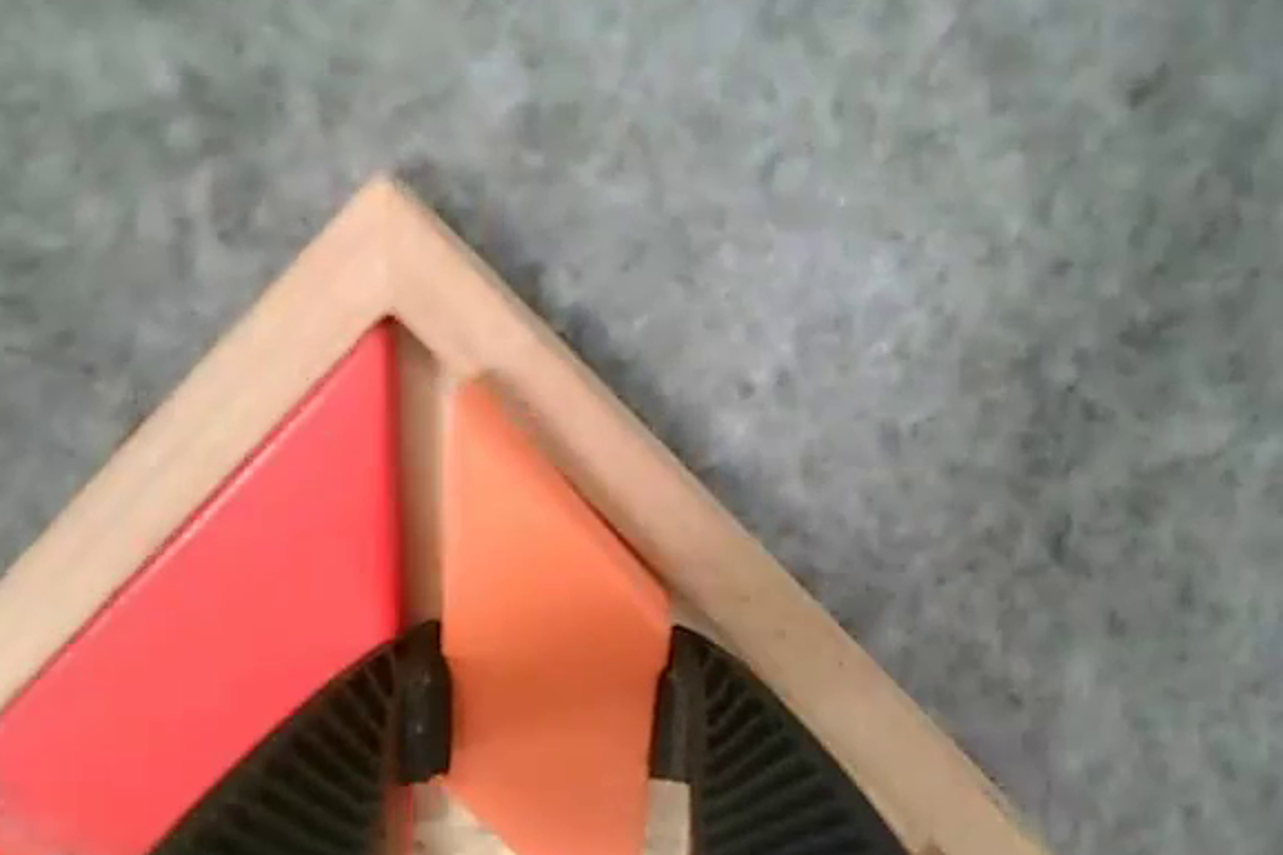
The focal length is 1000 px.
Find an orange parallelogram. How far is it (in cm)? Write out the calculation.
Position in the image: (529, 569)
Opposite edges: (449, 664), (664, 664)
Size in the image = 664 - 449 = 215 px
True size ≈ 2.5 cm
Depth = focal length × true size / size in the image = 1000 × 2.5 / 215 = 11.6 cm
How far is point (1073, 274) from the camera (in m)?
0.120
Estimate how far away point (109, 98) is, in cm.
10.9
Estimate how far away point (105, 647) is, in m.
0.120
